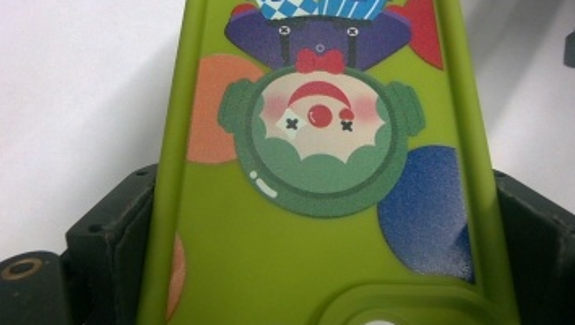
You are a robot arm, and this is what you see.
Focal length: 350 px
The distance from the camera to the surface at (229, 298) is 6.6 centimetres.
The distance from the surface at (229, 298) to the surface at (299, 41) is 5.9 centimetres.
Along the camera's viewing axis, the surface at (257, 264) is 6.8 centimetres out.
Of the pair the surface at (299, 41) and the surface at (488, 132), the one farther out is the surface at (488, 132).
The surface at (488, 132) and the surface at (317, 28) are 13.0 centimetres apart.
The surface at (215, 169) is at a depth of 7.4 centimetres.
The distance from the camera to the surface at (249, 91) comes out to 8.0 centimetres.
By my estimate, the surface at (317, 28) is 8.6 centimetres from the camera.
